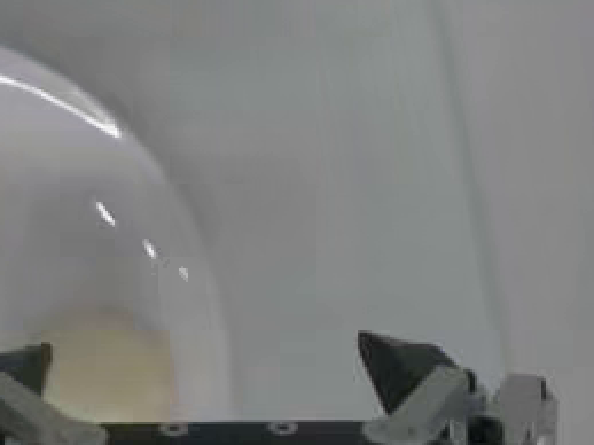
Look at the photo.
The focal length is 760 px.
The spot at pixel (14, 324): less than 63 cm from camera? yes
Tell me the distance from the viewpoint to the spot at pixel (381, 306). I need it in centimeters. Roughly 49.1 cm.
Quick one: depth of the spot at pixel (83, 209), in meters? 0.367 m from the camera.
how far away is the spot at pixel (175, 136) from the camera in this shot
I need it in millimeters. Approximately 415 mm.
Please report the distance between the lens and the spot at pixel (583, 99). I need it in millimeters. Around 487 mm.
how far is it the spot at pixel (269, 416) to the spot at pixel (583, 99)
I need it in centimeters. It's about 26.8 cm.
